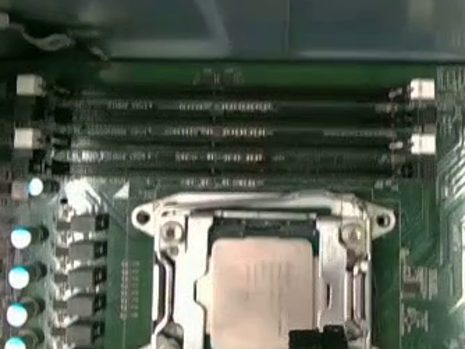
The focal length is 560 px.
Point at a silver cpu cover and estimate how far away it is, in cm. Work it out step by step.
Pixel: (231, 292)
Endpoints: (153, 291), (371, 291)
Span in the image = 371 - 153 = 218 px
Real span ≈ 8.2 cm
Depth = focal length · real span / span in the image = 560 · 8.2 / 218 = 21.1 cm
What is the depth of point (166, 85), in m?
0.22
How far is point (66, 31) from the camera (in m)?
0.20
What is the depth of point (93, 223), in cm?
20.9
